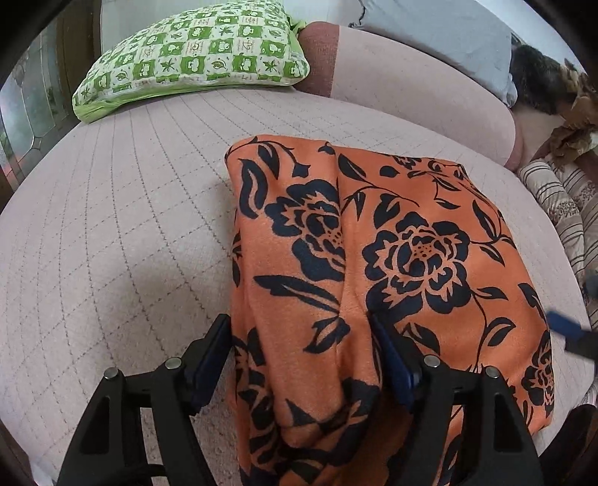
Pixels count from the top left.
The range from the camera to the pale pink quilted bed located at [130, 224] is 14.8 centimeters.
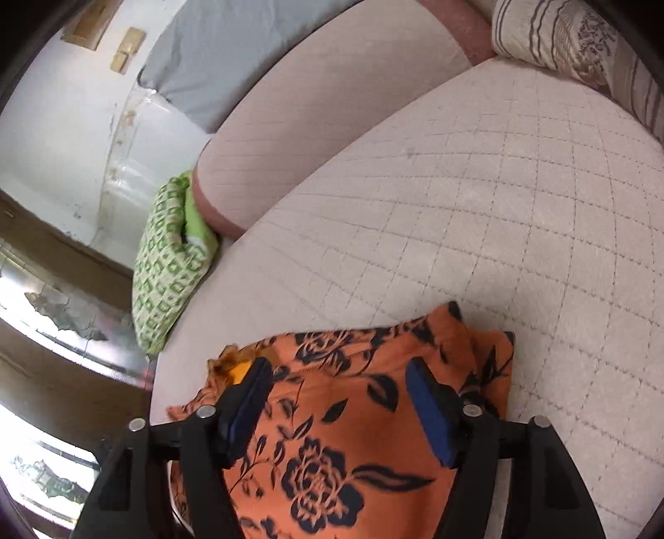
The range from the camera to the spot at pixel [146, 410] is 92.0 centimeters.
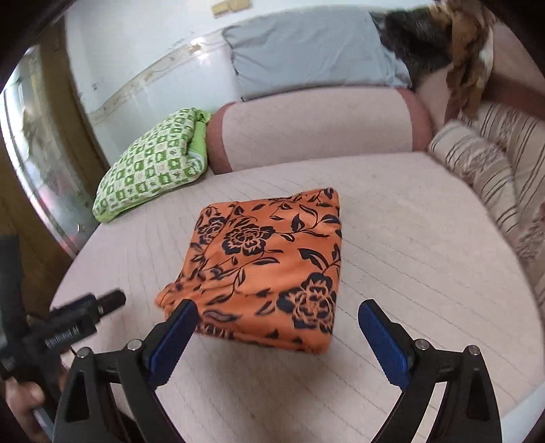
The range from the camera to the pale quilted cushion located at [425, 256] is 26.9 centimeters.
